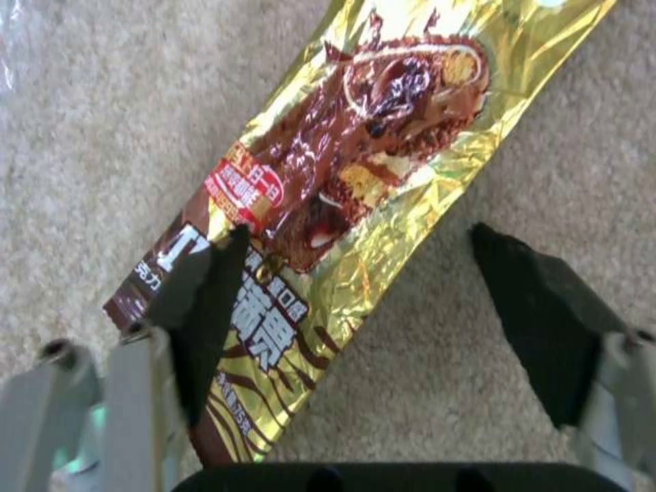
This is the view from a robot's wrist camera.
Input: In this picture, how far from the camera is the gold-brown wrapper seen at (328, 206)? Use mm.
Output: approximately 113 mm
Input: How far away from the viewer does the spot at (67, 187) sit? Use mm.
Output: approximately 132 mm
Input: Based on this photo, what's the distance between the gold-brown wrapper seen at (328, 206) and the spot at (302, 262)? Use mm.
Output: approximately 17 mm
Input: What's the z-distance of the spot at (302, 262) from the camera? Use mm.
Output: approximately 113 mm
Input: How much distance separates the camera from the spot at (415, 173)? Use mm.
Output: approximately 110 mm
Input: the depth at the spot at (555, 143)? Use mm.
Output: approximately 111 mm
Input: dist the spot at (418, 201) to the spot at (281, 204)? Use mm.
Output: approximately 46 mm
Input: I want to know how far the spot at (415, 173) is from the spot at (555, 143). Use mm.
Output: approximately 48 mm
